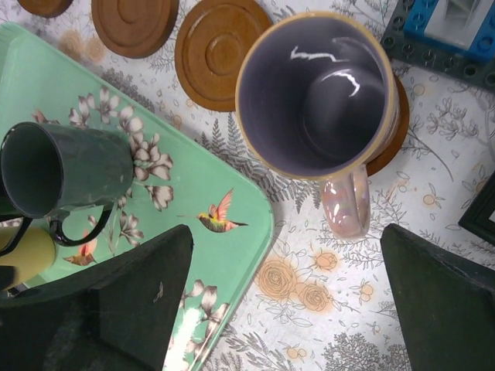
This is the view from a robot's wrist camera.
### What's the fingertip-to-target distance if the target is the dark green cup at (65,162) (cm)? Leave out the unit.
24.9

### State the lateral offset of the coaster at (134,23) with respect to the gripper tips. I need it in cm.
left: 16.4

### How far must I push the gripper forward so the fingertips line up with the coaster at (134,23) (cm)? Leave out the unit.
27.9

